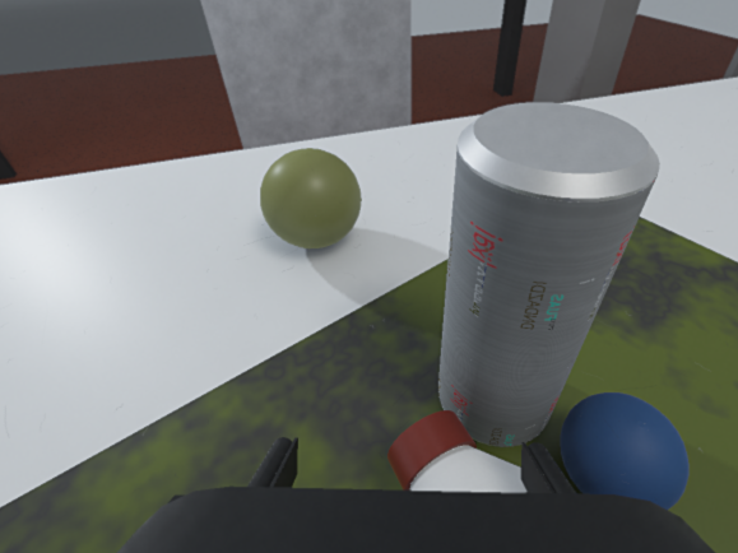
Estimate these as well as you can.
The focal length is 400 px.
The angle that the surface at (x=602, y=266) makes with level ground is 90 deg.
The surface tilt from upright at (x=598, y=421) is 53 deg.
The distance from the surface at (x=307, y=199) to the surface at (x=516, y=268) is 16.0 cm.
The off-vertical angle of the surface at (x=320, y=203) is 26 deg.
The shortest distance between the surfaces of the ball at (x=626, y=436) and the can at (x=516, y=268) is 0.6 cm.
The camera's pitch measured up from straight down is 46 deg.
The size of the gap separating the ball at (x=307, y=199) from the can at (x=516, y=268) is 10.4 cm.
